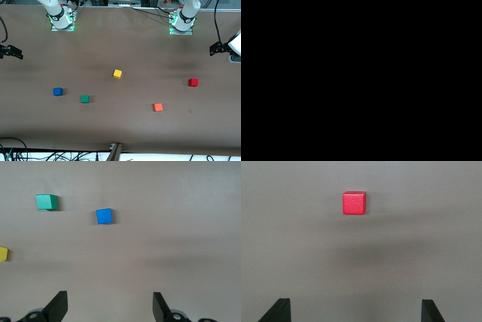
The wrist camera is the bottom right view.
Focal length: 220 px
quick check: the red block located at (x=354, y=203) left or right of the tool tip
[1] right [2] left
2
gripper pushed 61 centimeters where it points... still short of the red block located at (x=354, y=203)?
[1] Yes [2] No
2
